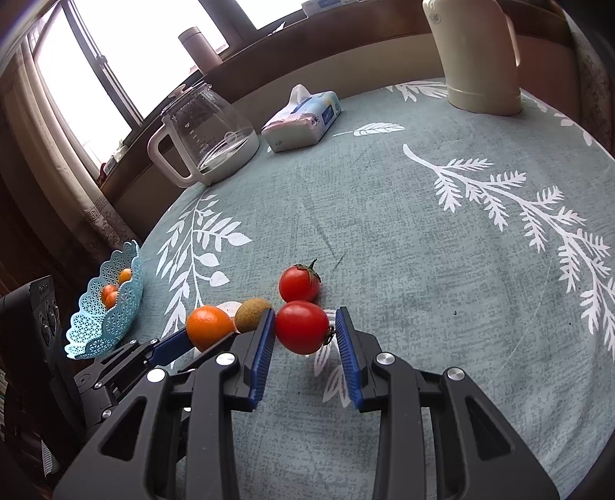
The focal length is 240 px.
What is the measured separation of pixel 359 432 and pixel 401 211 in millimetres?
156

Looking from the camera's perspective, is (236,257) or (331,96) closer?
(236,257)

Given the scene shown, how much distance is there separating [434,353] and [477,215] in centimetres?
10.3

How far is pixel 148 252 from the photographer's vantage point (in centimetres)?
36.5

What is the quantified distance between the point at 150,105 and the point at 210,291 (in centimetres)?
91.9

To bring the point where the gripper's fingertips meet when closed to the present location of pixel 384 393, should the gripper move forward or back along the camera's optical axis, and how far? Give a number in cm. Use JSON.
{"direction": "back", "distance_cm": 6.5}

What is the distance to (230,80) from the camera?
467mm

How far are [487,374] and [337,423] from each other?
0.084 meters

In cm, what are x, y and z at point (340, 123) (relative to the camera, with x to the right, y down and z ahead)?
(5.7, -21.5, 34.4)

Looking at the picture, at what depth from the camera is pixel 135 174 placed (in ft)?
2.301

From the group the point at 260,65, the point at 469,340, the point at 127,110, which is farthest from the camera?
the point at 127,110

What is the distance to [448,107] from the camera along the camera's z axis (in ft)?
0.829

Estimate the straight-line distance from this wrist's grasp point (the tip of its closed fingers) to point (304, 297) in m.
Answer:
0.026

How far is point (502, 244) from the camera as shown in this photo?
0.379ft

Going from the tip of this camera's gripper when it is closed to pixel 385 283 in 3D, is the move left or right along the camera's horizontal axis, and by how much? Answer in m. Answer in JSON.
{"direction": "right", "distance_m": 0.050}

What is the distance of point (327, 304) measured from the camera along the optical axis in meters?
0.155

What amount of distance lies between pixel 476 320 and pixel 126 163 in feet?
3.401

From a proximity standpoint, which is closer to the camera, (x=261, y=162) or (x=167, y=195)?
(x=261, y=162)

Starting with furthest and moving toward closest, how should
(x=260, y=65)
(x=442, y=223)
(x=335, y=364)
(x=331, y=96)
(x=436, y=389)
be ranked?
(x=260, y=65), (x=331, y=96), (x=442, y=223), (x=335, y=364), (x=436, y=389)

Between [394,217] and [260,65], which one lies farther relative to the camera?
[260,65]

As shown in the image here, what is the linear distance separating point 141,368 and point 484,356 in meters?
0.222

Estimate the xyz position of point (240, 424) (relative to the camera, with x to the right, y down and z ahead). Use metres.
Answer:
(-0.043, 0.111, 0.121)

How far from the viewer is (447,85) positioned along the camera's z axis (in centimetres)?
24.3

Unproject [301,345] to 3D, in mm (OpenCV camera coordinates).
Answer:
(-2, 46, 112)

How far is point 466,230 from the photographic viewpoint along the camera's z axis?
136mm

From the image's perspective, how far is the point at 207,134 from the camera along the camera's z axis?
0.385m

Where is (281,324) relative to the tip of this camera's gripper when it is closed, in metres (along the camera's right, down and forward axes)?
(-0.013, -0.001, -0.014)
